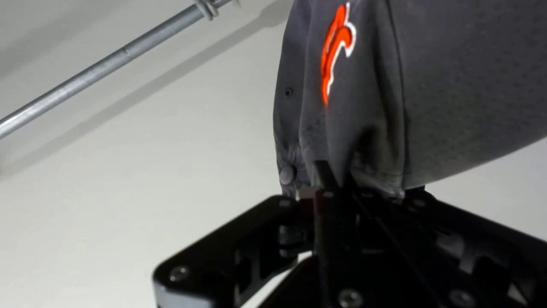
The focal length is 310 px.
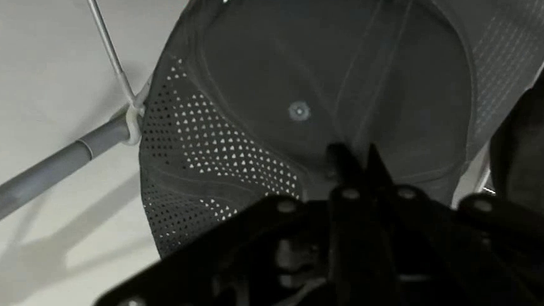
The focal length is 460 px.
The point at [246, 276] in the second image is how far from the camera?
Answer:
4.3 inches
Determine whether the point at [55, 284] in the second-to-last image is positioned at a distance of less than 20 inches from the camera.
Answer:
No
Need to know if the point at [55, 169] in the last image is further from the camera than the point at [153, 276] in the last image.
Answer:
Yes
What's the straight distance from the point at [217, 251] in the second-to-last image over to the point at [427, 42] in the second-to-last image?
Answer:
4.1 inches
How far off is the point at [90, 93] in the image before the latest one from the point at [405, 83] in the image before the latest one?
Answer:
30.9 inches
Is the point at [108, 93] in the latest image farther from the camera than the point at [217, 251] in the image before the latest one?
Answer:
Yes
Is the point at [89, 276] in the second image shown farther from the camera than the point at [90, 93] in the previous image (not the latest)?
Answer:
No
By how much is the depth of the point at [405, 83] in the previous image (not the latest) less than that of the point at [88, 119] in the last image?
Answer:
25.0 inches
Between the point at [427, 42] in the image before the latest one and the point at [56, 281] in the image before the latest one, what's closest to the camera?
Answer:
The point at [427, 42] in the image before the latest one
